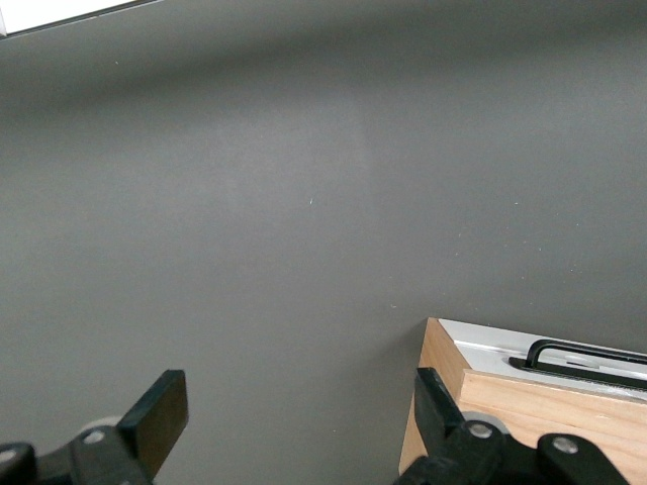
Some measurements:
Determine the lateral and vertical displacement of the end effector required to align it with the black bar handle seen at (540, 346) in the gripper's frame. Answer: The gripper should go 0.251 metres right and 0.074 metres down.
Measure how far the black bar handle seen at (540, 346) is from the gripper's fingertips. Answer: About 0.375 metres straight-line.
